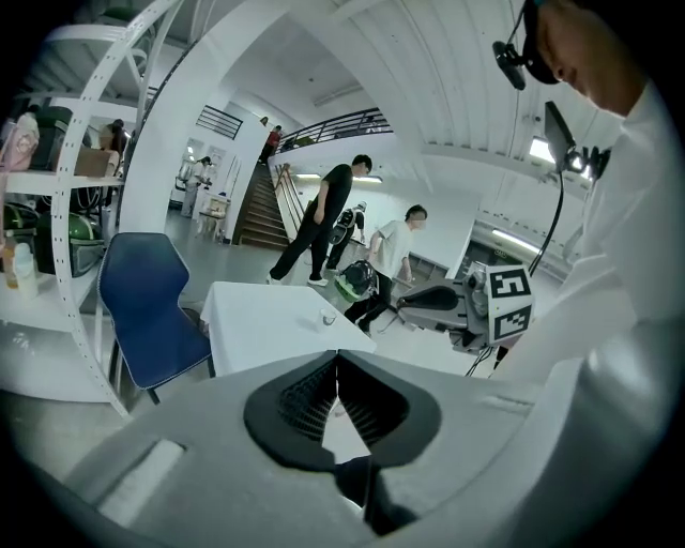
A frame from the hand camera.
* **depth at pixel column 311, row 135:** 13 feet
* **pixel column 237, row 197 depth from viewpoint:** 8 feet
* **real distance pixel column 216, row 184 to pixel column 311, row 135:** 10 feet
